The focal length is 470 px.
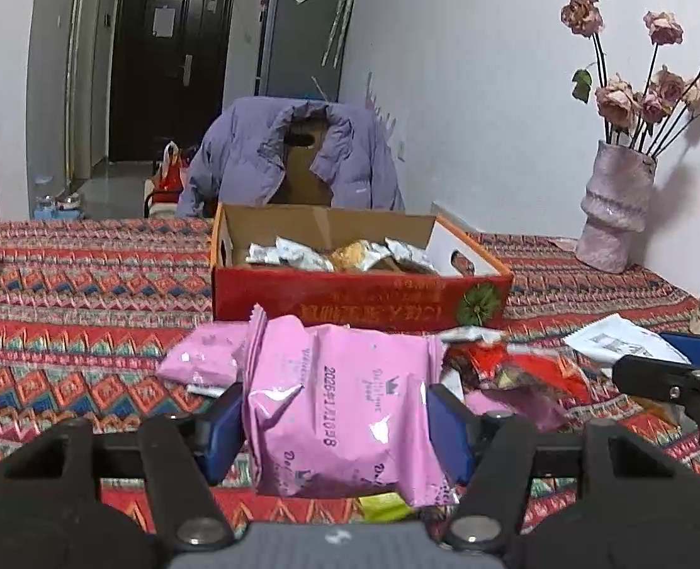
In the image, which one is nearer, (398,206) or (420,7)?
(398,206)

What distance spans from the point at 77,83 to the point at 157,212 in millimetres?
2542

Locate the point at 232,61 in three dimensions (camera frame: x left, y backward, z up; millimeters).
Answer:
(1186, -4302, 2262)

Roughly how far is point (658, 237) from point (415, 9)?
1.621m

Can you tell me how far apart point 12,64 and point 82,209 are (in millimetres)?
1119

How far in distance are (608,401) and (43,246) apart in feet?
2.475

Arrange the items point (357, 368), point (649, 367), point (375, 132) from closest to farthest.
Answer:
point (357, 368), point (649, 367), point (375, 132)

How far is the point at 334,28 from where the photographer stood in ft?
9.328

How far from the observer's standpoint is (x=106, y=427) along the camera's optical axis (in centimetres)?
31.0

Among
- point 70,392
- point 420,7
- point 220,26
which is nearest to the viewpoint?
point 70,392

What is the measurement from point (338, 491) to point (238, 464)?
200 mm

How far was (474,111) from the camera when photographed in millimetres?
1501

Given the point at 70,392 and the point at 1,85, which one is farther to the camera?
the point at 1,85

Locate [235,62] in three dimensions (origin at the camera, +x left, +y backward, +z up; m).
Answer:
(1.155, -4.317, 2.252)

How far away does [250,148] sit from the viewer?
1297 mm

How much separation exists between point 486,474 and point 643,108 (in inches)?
30.90

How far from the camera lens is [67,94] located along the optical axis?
9.338 feet

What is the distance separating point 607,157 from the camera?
75.1 centimetres

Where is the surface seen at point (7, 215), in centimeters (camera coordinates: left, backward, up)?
(210.6, -231.4, 41.6)

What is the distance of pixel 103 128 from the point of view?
13.391 feet

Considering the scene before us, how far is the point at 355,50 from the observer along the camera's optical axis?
2.715 meters

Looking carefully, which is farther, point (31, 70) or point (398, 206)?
point (31, 70)

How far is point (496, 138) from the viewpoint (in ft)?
4.573
